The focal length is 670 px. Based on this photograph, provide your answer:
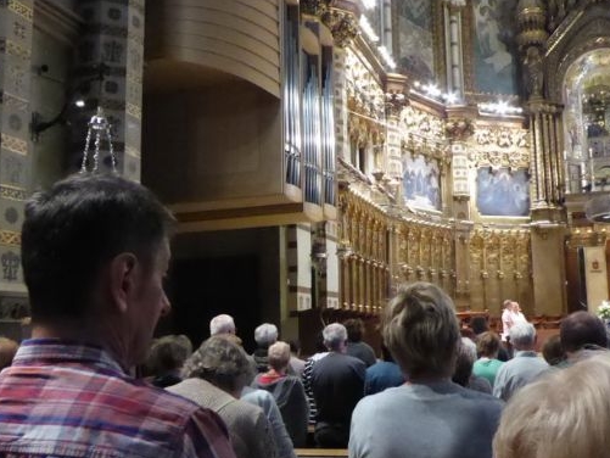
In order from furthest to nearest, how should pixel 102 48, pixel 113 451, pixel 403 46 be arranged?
pixel 403 46 → pixel 102 48 → pixel 113 451

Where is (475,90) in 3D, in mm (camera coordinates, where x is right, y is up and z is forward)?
(5977, 4842, 22944)

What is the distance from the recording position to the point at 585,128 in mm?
23229

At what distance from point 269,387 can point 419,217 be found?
612 inches

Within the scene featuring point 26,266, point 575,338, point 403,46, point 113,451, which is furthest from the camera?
point 403,46

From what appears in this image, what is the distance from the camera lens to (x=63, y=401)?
115 centimetres

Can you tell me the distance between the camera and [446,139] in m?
21.7

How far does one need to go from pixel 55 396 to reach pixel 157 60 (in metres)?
7.52

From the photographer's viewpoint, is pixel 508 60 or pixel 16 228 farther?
pixel 508 60

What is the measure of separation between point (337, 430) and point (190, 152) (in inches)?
219

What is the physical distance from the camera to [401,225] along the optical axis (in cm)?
1859

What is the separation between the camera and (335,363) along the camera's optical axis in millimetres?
4622

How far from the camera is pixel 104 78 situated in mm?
7170

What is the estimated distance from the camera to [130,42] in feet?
24.3

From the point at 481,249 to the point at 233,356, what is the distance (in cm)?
1980

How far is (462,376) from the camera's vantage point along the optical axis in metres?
3.81

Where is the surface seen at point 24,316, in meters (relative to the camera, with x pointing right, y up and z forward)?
(-2.25, -0.71, 5.62)

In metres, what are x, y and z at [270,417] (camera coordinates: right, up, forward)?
(-0.16, -0.91, 3.25)

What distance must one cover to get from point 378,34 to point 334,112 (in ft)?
22.4

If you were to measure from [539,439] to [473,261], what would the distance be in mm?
21082

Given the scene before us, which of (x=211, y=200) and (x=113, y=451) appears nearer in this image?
(x=113, y=451)

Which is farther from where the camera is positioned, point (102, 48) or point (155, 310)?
point (102, 48)

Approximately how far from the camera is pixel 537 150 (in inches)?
887
